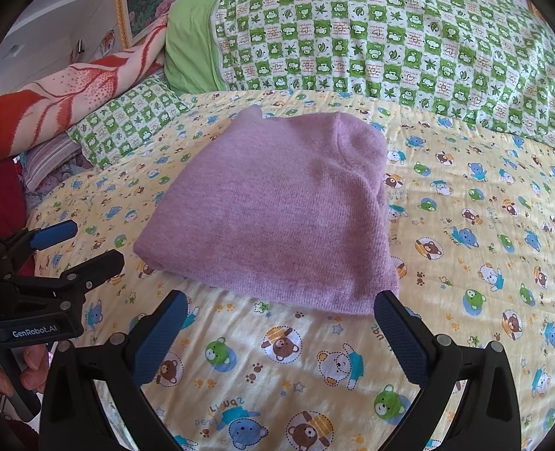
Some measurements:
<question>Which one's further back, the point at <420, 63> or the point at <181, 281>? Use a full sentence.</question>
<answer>When the point at <420, 63> and the point at <181, 281> are compared by camera distance, the farther is the point at <420, 63>.</answer>
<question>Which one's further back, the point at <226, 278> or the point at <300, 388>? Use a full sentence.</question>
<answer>When the point at <226, 278> and the point at <300, 388> are compared by camera distance, the farther is the point at <226, 278>.</answer>
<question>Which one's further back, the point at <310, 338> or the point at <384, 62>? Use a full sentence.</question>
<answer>When the point at <310, 338> and the point at <384, 62> are compared by camera distance, the farther is the point at <384, 62>.</answer>
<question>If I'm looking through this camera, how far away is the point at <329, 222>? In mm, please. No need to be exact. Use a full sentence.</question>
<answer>The point at <329, 222> has a depth from the camera of 185 millimeters.</answer>
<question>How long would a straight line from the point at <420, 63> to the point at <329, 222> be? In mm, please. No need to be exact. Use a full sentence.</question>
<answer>The vector from the point at <420, 63> to the point at <329, 222> has a length of 460 millimeters.</answer>
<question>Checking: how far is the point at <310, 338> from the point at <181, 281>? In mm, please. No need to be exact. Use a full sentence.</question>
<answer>The point at <310, 338> and the point at <181, 281> are 144 millimeters apart.</answer>
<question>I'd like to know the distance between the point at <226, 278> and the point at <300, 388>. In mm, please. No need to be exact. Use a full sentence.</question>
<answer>Taking depth into account, the point at <226, 278> and the point at <300, 388> are 104 millimeters apart.</answer>
